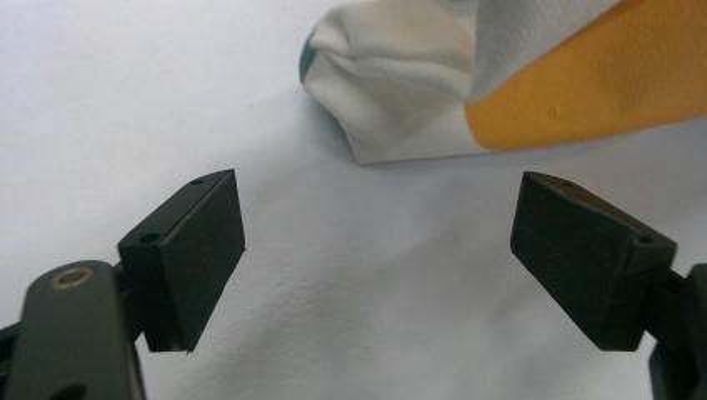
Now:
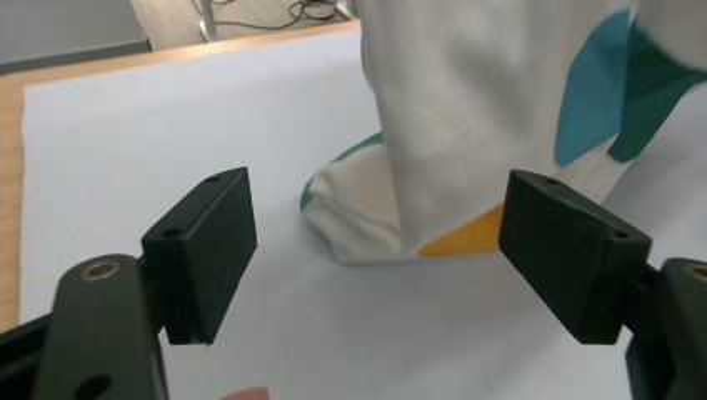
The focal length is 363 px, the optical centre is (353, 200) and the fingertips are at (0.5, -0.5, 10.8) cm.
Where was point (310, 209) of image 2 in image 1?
[315, 77]
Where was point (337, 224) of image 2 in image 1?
[356, 98]
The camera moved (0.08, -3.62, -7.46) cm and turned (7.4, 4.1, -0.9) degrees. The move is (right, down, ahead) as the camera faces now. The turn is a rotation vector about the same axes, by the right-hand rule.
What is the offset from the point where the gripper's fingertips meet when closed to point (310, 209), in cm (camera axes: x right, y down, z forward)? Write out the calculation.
In image 1: (315, 77)
Lens distortion: small
Without the rotation = (315, 77) rotated by (-7.4, -4.1, 0.9) degrees = (292, 126)
Disparity in y = 126 − 209 = -83 px
Pixels from centre = 126 − 200 = -74 px
Depth = (focal length × move down − pixels from centre × move ahead) ÷ disparity = (363 × (-3.62) − (-74) × (-7.46)) ÷ (-83) = (-1314.06 − 552.04) ÷ (-83) = -1866.1 ÷ (-83) = 22.5 cm
Right of the camera = (x − centre x) × depth ÷ focal length = (310 − 353) × 22.5 ÷ 363 = -2.7 cm
Down from the camera = (y − centre y) × depth ÷ focal length = (209 − 200) × 22.5 ÷ 363 = 0.6 cm
From the fingertips = (right, down, depth) − fingertips = (-2.7, 0.6, 22.5) − (0.5, -0.5, 10.8) = (-3.2, 1.1, 11.7) cm
If I closed now, would that point be between the fingertips? no
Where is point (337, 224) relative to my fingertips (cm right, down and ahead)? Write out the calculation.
In image 1: (356, 98)
Lens distortion: small
Without the rotation = (356, 98) rotated by (-7.4, -4.1, 0.9) degrees = (331, 147)
Disparity in y = 147 − 224 = -77 px
Pixels from centre = 147 − 200 = -53 px
Depth = (focal length × move down − pixels from centre × move ahead) ÷ disparity = (363 × (-3.62) − (-53) × (-7.46)) ÷ (-77) = (-1314.06 − 395.38) ÷ (-77) = -1709.44 ÷ (-77) = 22.2 cm
Right of the camera = (x − centre x) × depth ÷ focal length = (337 − 353) × 22.2 ÷ 363 = -1.0 cm
Down from the camera = (y − centre y) × depth ÷ focal length = (224 − 200) × 22.2 ÷ 363 = 1.5 cm
From the fingertips = (right, down, depth) − fingertips = (-1.0, 1.5, 22.2) − (0.5, -0.5, 10.8) = (-1.5, 2.0, 11.4) cm
If I closed now, would that point be between the fingertips? no
